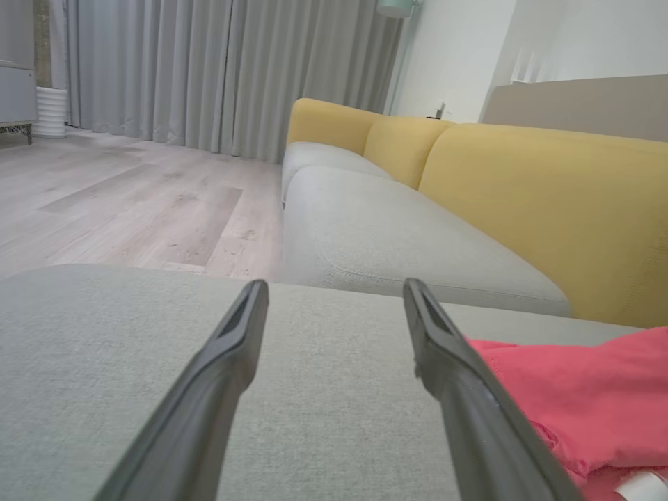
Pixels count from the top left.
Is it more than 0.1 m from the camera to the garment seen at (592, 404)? Yes.
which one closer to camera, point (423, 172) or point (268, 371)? Should be point (268, 371).
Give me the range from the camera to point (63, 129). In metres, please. I'd say 2.59 m.
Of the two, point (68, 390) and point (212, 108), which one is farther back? Point (212, 108), by depth.
